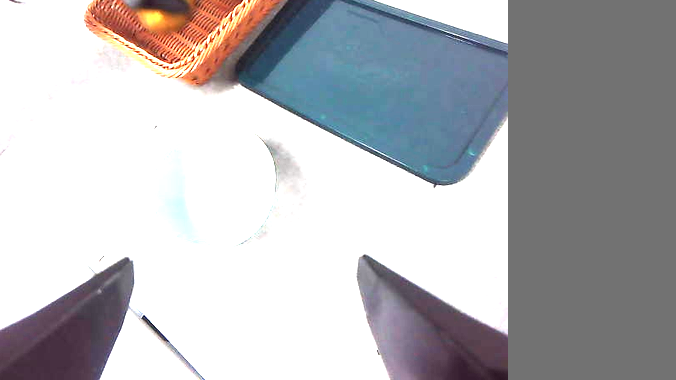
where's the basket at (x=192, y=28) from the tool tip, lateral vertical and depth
6.7 cm to the left, 7.5 cm up, 41.1 cm forward

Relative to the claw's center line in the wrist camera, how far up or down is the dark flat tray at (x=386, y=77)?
2.7 cm up

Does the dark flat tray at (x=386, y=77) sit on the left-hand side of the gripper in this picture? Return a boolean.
false

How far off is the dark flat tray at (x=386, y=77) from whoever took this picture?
~38.9 cm

